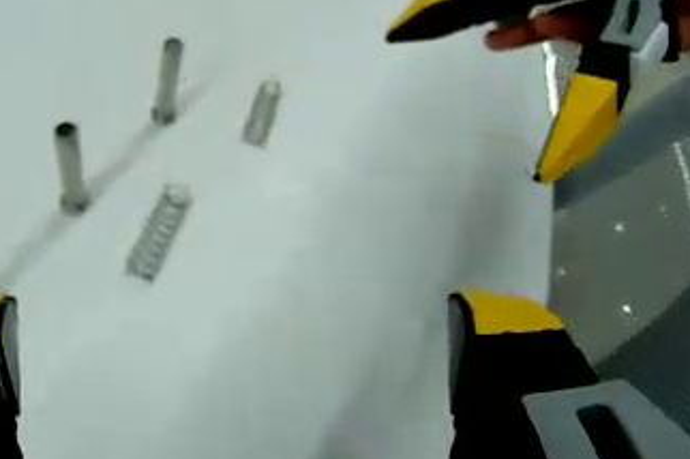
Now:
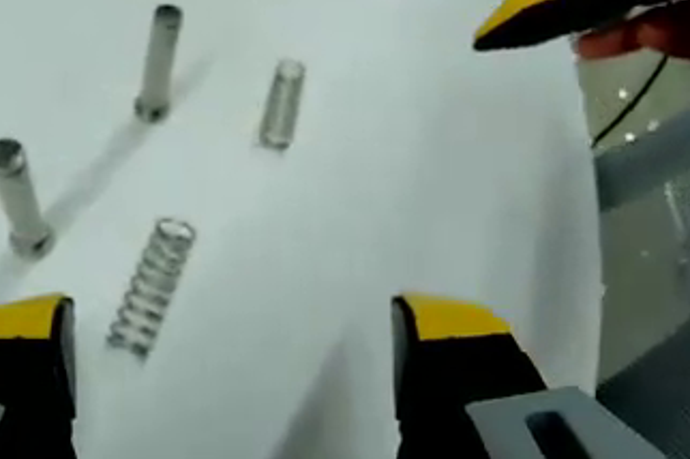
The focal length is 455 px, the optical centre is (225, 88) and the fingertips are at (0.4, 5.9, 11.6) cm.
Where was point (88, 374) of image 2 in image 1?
[105, 296]
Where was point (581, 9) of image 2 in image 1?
[479, 8]
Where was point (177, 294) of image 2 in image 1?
[175, 241]
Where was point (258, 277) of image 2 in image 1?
[236, 233]
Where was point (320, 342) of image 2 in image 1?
[282, 282]
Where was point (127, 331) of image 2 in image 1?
[138, 264]
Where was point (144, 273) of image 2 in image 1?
[151, 225]
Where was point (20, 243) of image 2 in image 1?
[66, 203]
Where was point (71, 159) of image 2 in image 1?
[103, 148]
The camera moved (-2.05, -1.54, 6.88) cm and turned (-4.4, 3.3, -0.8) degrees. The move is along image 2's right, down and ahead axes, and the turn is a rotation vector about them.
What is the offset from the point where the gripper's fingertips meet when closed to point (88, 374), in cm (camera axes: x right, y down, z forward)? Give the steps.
In image 1: (105, 296)
Lens distortion: too large to triangulate
Depth by eye ≈ 12.5 cm
Right of the camera ≈ -4.6 cm
Down from the camera ≈ 9.5 cm
From the fingertips = (right, down, depth) - fingertips = (-4.6, 9.5, 12.5) - (0.4, 5.9, 11.6) = (-5.0, 3.6, 0.9) cm
Between the fingers? no
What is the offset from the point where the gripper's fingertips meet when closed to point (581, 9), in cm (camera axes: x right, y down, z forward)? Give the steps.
In image 1: (479, 8)
Lens distortion: too large to triangulate
Depth by eye ≈ 15.8 cm
Right of the camera ≈ 16.2 cm
Down from the camera ≈ -3.6 cm
From the fingertips = (right, down, depth) - fingertips = (16.2, -3.6, 15.8) - (0.4, 5.9, 11.6) = (15.8, -9.5, 4.2) cm
Between the fingers? no
